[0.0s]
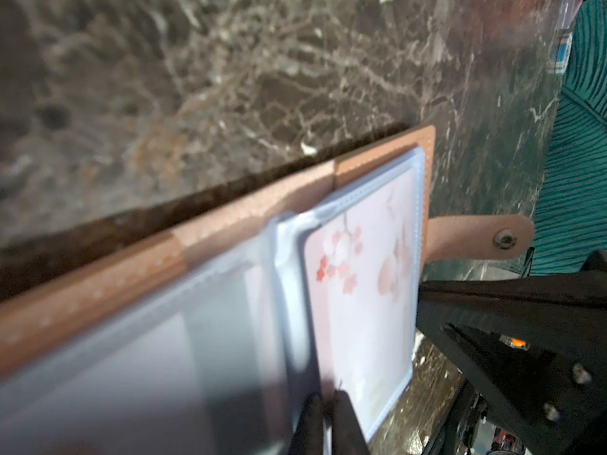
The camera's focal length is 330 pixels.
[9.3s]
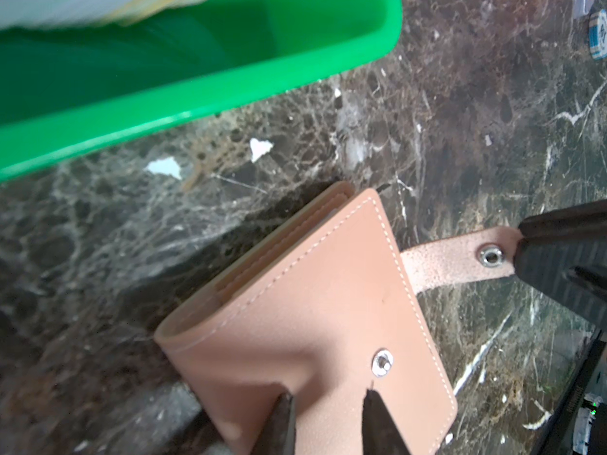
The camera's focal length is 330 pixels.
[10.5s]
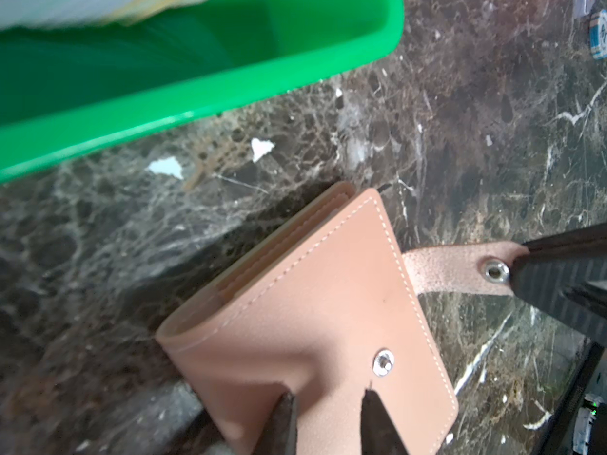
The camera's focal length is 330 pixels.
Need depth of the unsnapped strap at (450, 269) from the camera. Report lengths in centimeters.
12.7
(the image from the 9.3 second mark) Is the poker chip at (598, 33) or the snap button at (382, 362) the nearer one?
snap button
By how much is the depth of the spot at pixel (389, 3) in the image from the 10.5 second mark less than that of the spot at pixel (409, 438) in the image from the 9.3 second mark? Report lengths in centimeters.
4.9
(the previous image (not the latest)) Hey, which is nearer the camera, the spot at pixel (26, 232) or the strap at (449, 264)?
spot at pixel (26, 232)
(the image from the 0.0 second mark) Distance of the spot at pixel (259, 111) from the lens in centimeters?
6.8
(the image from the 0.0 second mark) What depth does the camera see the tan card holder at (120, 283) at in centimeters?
5.0
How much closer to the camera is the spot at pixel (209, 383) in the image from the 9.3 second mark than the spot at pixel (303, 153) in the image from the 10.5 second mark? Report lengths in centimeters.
2.8
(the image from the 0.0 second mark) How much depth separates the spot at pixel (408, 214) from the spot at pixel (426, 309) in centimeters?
3.3
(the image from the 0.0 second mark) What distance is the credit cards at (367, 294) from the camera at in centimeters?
10.0
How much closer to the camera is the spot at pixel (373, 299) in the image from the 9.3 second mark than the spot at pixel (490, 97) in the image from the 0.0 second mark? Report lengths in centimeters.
7.2
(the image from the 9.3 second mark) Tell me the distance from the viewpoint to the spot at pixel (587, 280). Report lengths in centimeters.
10.9
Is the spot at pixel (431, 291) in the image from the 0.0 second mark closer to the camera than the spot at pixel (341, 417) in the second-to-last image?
no
